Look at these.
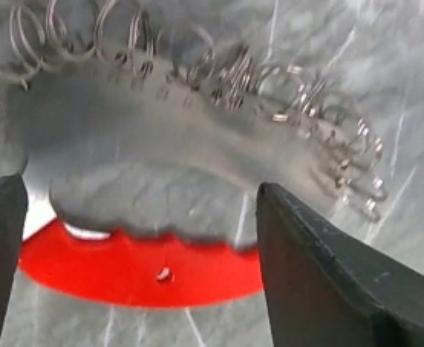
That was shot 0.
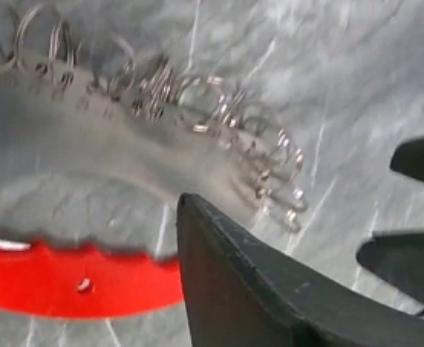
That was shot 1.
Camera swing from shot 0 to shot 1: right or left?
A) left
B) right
B
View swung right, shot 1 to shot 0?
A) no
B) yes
A
